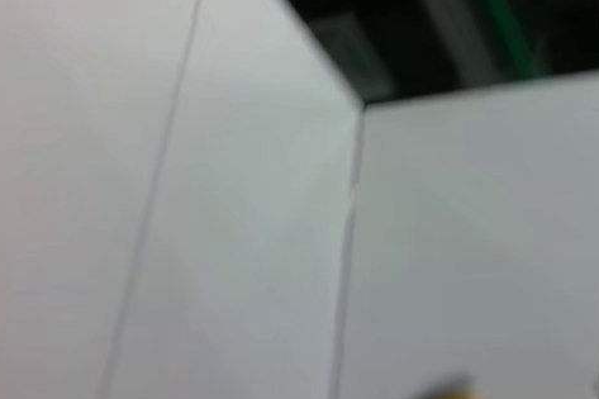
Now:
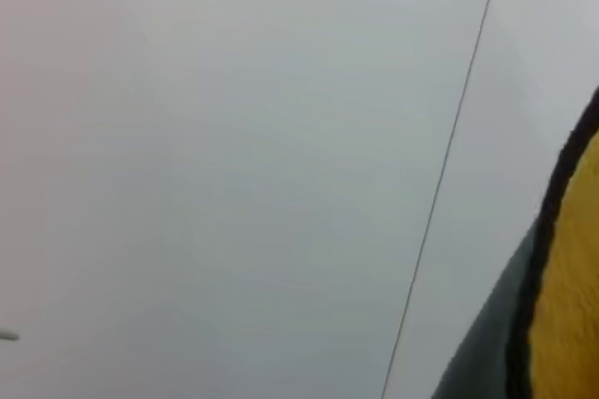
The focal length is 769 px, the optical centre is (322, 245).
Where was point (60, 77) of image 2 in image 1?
out of view
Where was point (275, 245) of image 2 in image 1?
out of view
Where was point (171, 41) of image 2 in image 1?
out of view
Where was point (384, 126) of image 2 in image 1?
[22, 358]
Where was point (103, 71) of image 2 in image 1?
out of view
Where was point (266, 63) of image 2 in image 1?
out of view
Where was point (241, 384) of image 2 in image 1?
out of view
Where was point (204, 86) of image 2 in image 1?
out of view
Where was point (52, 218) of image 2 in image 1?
out of view
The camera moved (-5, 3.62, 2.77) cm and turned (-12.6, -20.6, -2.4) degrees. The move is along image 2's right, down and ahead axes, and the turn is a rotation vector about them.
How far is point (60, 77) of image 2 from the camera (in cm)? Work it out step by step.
In image 1: out of view, so can't triangulate
Estimated depth ≈ 38.8 cm
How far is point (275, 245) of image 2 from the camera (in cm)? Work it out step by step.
In image 1: out of view, so can't triangulate
Estimated depth ≈ 49.2 cm
